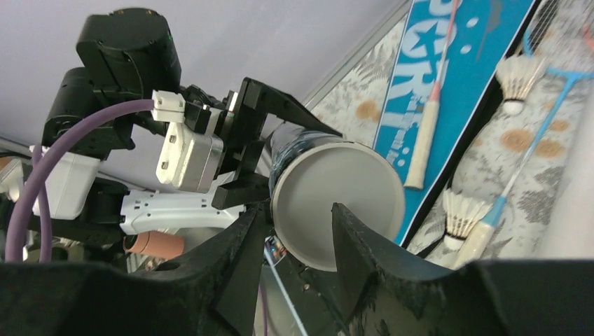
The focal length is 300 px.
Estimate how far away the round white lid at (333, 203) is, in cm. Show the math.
True size ≈ 6.6 cm
Edges: (277, 235), (395, 170)
Size in the image = sqrt((395 - 277)^2 + (235 - 170)^2) = 135 px
Distance = focal length * true size / size in the image = 300 * 6.6 / 135 = 14.7 cm
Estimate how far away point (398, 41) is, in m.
0.666
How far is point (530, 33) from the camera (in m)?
0.505
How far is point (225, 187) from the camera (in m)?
0.268
